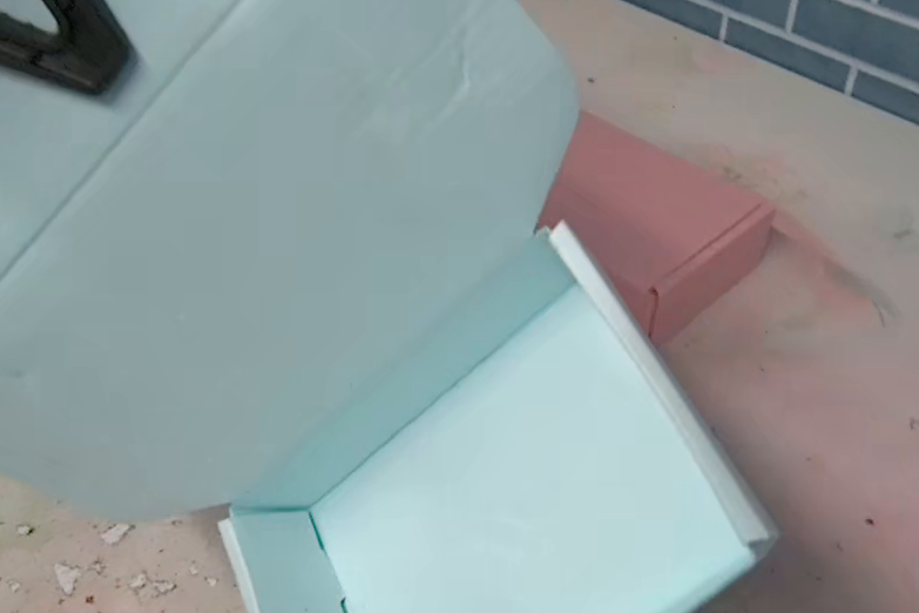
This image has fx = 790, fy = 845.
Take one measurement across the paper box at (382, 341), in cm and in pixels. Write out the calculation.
Real size ~ 19.5 cm
Edges: (102, 97), (689, 608)
Size in the image = sqrt((689 - 102)**2 + (608 - 97)**2) = 778 px
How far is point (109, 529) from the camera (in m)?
0.353
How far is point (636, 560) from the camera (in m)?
0.227
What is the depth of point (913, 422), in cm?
38.0
